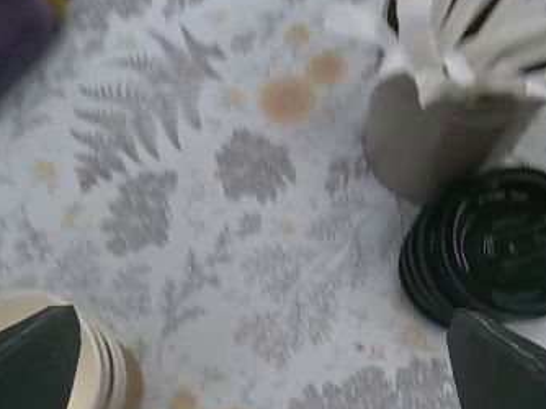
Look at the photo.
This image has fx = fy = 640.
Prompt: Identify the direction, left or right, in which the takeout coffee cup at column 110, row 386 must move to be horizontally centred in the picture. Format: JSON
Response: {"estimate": "right"}

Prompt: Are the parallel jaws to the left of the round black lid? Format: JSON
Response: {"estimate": true}

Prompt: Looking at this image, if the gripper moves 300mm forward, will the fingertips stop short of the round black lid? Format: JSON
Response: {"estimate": false}

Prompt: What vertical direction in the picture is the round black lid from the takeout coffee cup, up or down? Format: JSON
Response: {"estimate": "up"}

